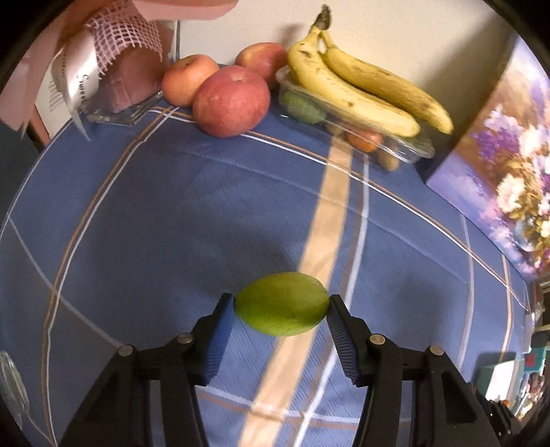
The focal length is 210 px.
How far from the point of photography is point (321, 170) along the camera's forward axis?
19.4cm

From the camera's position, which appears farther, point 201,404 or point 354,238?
point 354,238

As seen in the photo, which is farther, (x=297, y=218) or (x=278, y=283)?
(x=297, y=218)

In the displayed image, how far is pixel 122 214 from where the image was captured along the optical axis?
0.141m

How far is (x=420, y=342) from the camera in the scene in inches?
6.07

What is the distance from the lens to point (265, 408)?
0.115 meters

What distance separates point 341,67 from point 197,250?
0.768ft

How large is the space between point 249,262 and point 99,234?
0.437 feet

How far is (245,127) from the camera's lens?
174 millimetres

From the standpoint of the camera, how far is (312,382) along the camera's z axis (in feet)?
0.422

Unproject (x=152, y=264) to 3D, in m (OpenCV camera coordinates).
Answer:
(-0.092, 0.017, 0.135)

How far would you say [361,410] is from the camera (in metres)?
0.125

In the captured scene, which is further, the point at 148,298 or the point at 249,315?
the point at 148,298

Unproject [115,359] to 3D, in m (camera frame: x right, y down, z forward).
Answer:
(-0.058, 0.042, 0.050)

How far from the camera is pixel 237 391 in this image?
0.117 meters

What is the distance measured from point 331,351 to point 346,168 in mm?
174

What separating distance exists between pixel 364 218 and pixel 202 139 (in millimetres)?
175

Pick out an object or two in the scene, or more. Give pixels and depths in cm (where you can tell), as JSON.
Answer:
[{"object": "small green fruit", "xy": [282, 303], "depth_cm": 9.7}, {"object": "glass dish", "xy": [113, 117]}, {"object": "blue plaid tablecloth", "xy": [138, 206], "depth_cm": 14.7}]
